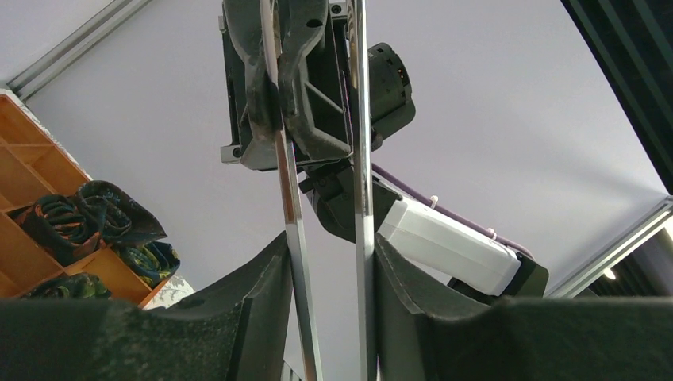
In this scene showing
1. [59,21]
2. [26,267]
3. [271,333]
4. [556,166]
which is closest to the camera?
[271,333]

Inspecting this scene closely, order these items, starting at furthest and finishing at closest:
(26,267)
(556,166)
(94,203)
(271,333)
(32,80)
(556,166) → (32,80) → (94,203) → (26,267) → (271,333)

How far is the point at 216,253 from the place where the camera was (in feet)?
2.350

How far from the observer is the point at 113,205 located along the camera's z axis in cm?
50.5

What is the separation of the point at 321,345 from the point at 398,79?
2.167 feet

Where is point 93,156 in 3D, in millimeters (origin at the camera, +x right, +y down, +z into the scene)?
(-486, -74, 669)

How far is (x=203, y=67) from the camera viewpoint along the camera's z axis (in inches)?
26.51

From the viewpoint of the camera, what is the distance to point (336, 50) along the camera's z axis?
0.667 feet

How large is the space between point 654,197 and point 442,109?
55.8 cm

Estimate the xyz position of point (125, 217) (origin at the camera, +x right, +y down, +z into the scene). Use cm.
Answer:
(-31.7, 3.5, 50.5)

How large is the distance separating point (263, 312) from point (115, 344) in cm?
5.0

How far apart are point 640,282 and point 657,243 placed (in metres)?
0.472

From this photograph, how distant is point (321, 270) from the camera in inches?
29.32

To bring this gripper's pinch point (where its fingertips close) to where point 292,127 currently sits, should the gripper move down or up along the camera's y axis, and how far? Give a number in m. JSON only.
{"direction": "up", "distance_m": 0.043}

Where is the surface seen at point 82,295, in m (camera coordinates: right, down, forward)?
(-0.247, 0.098, 0.326)

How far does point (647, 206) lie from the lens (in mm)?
787

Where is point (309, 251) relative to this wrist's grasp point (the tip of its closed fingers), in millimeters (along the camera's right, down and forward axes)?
(-60, 104, 587)

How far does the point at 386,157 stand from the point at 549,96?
38.0 cm

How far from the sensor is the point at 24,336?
0.032 meters

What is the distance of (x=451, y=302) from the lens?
7.4 centimetres

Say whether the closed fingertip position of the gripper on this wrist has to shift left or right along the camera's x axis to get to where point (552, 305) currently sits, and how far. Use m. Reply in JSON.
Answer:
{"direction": "right", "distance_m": 0.024}

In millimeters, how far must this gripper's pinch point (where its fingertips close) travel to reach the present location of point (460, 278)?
264

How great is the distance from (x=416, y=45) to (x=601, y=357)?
0.737 m

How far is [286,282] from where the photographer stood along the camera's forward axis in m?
0.114

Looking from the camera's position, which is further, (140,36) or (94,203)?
(140,36)

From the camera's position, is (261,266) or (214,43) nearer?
(261,266)
